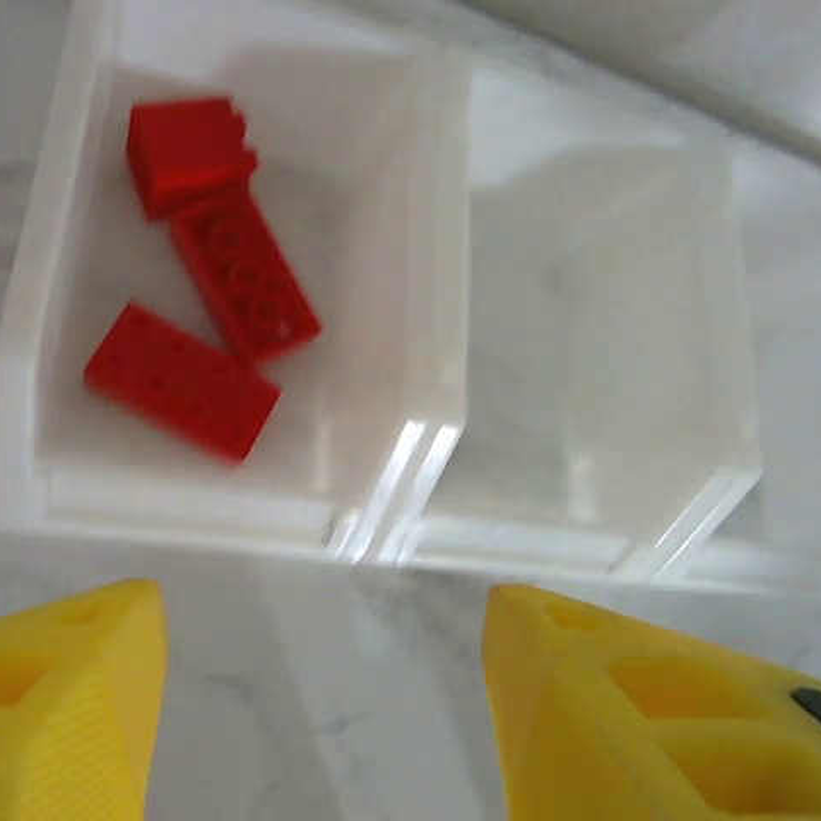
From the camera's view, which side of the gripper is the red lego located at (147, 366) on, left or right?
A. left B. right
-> A
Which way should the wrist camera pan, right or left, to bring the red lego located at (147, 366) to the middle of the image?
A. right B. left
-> B
